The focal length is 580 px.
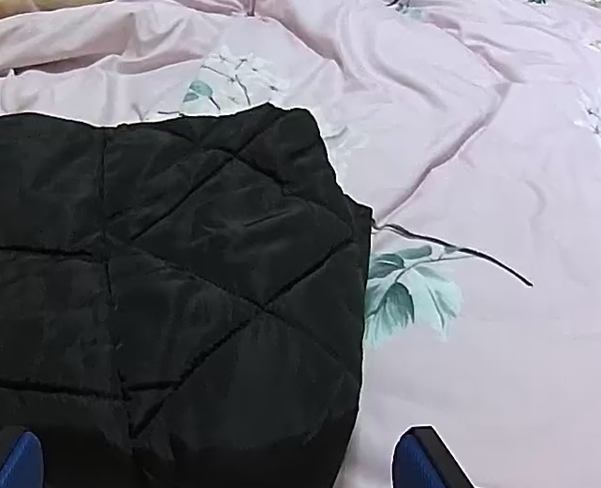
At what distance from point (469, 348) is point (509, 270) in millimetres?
91

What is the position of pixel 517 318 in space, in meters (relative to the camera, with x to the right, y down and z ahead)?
(0.158, 0.051, 0.395)

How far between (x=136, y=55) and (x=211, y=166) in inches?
16.70

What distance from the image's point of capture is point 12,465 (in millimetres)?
90

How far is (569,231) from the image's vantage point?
0.462 m

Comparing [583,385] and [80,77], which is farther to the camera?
[80,77]

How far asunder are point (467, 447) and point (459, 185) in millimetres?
260

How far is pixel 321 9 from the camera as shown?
728 millimetres

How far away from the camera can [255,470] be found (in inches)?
9.61

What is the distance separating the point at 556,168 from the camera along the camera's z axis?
523mm

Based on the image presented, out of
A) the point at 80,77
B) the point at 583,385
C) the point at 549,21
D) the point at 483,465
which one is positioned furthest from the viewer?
the point at 549,21

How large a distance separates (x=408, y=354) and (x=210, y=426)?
169 millimetres

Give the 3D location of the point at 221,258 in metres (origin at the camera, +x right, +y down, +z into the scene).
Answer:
(-0.040, 0.007, 0.294)

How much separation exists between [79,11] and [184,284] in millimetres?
596

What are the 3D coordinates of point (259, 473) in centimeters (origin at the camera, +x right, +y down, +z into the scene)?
(-1.7, 10.3, 24.5)

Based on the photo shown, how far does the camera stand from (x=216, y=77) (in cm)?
61.0

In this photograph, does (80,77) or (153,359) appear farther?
(80,77)

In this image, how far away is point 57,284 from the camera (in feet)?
0.904

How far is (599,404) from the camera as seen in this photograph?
337 mm

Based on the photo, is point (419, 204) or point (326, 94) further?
point (326, 94)

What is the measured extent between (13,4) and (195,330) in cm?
70.0

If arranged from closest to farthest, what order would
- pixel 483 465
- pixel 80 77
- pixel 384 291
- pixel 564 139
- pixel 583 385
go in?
pixel 483 465 → pixel 583 385 → pixel 384 291 → pixel 564 139 → pixel 80 77

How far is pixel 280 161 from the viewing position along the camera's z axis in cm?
34.4
